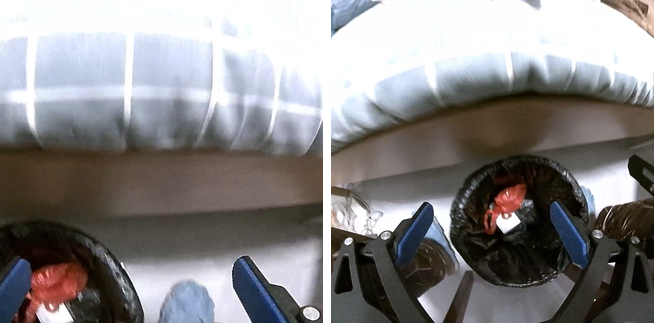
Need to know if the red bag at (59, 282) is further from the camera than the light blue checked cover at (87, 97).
Yes.

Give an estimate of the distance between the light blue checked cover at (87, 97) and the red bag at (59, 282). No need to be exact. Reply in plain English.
Approximately 0.41 m.

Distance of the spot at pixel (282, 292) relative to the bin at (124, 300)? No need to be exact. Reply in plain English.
Roughly 0.25 m.

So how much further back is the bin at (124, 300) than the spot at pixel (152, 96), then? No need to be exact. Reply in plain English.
Roughly 0.15 m farther from the camera.

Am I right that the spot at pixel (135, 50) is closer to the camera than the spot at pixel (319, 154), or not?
Yes.

